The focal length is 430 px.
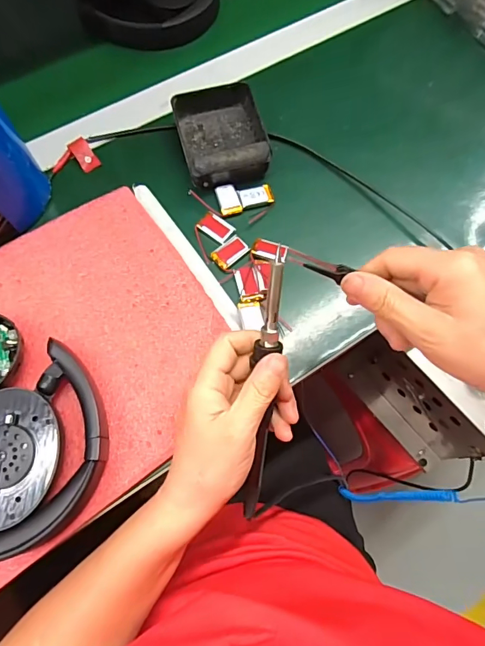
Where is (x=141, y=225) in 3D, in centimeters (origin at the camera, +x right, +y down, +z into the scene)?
(-9.1, -8.7, 38.8)

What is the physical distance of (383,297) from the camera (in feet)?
0.82

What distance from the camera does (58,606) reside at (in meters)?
0.28

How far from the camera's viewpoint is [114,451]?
323 mm

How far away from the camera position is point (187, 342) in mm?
355

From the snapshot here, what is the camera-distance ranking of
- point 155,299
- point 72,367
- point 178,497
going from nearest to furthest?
point 178,497 < point 72,367 < point 155,299

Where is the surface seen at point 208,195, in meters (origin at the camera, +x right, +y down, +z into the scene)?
(-0.032, -0.120, 0.407)

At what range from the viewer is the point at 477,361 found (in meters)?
0.23

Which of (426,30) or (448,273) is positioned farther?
(426,30)

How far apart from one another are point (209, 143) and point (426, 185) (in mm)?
219

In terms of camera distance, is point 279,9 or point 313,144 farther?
point 279,9

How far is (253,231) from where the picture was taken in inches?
15.64

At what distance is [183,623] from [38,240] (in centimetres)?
31.9

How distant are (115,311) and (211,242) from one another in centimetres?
10.4

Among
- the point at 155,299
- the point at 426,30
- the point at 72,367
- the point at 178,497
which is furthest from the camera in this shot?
the point at 426,30

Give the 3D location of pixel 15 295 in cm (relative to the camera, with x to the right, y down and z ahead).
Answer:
(-18.9, -2.3, 36.0)

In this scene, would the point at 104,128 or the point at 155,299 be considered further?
the point at 104,128

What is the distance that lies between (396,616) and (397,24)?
1.899ft

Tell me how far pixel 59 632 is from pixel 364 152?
0.47 metres

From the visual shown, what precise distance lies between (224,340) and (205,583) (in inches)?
7.79

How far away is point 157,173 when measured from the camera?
419 mm

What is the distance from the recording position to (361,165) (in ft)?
1.45

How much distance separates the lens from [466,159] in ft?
1.46
